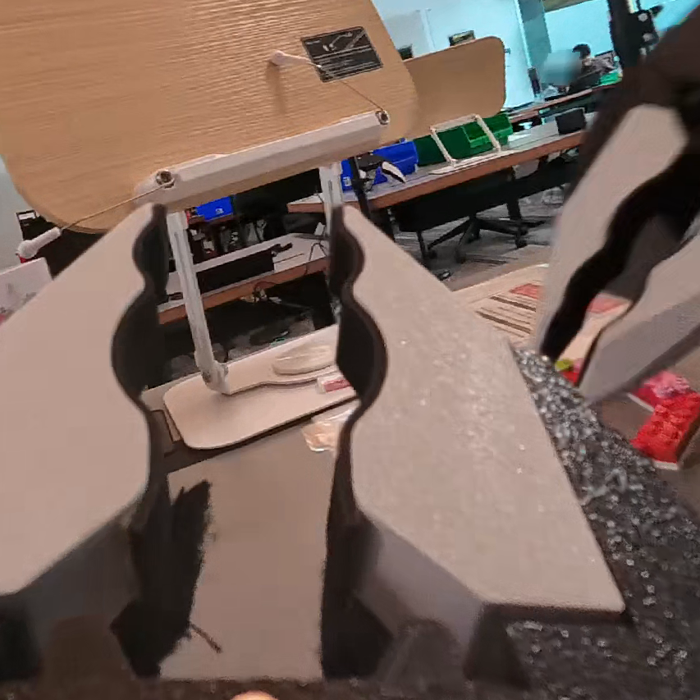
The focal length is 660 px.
- distance to pixel (324, 381) minus distance to pixel (615, 199) (mm): 219
- lens-to-pixel (20, 359) distance (mm): 86
- pixel (174, 112) to pixel (610, 453) straight line (mm): 391
- pixel (228, 327) depth from viewpoint (mm): 1759
